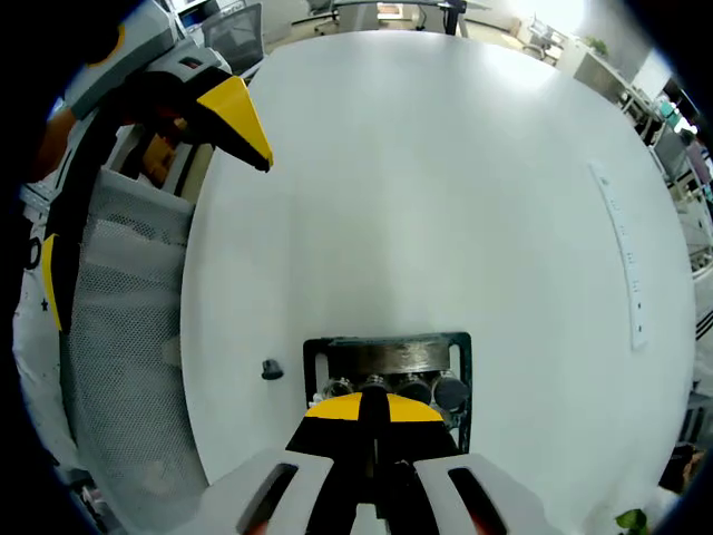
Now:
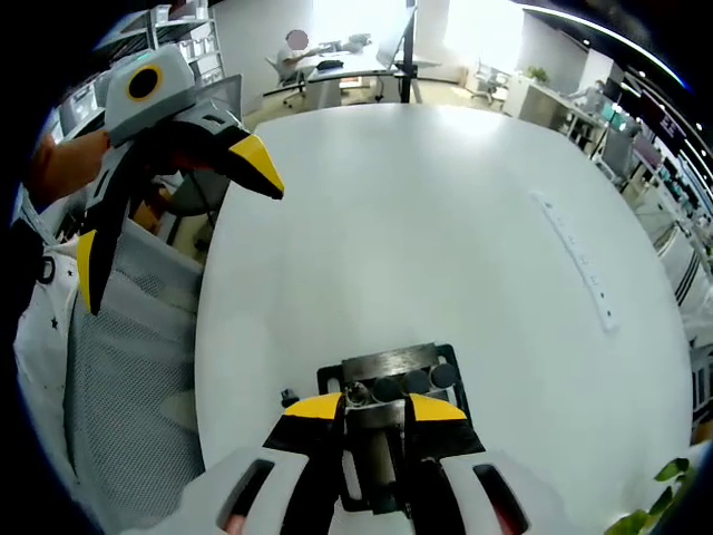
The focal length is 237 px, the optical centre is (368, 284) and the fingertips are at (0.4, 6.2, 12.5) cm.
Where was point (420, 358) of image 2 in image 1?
[428, 357]
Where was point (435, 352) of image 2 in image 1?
[447, 346]
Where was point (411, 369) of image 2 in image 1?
[414, 370]
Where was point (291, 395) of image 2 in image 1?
[274, 368]
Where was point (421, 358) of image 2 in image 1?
[429, 357]
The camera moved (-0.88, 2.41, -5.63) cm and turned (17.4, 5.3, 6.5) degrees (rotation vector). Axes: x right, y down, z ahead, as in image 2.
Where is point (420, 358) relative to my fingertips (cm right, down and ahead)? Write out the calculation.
Match in image 1: (428, 357)
Lens distortion: small
With the camera's turn undone = (428, 357) rotated by (-17.4, -5.3, -6.5) degrees = (426, 436)
Parallax in y = 436 - 358 = 78 px
Pixels from centre = 436 - 284 = 152 px
Depth = (focal length * move down - pixels from centre * move ahead) / parallax = (237 * 2.41 - 152 * (-5.63)) / 78 = (571.17 - (-855.76)) / 78 = 1426.93 / 78 = 18.3 cm
Right of the camera ≈ 4.2 cm
Down from the camera ≈ 6.0 cm
From the fingertips = (right, down, depth) - fingertips = (4.2, 6.0, 18.3) - (0.4, 6.2, 12.5) = (3.8, -0.2, 5.8) cm
Between the fingers? no
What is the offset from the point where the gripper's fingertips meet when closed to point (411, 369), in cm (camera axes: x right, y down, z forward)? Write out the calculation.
Match in image 1: (414, 370)
Lens distortion: small
With the camera's turn undone = (414, 370) rotated by (-17.4, -5.3, -6.5) degrees = (413, 456)
Parallax in y = 456 - 369 = 87 px
Pixels from centre = 456 - 284 = 172 px
Depth = (focal length * move down - pixels from centre * move ahead) / parallax = (237 * 2.41 - 172 * (-5.63)) / 87 = (571.17 - (-968.36)) / 87 = 1539.53 / 87 = 17.7 cm
Right of the camera ≈ 3.4 cm
Down from the camera ≈ 6.8 cm
From the fingertips = (right, down, depth) - fingertips = (3.4, 6.8, 17.7) - (0.4, 6.2, 12.5) = (3.0, 0.6, 5.2) cm
Between the fingers? no
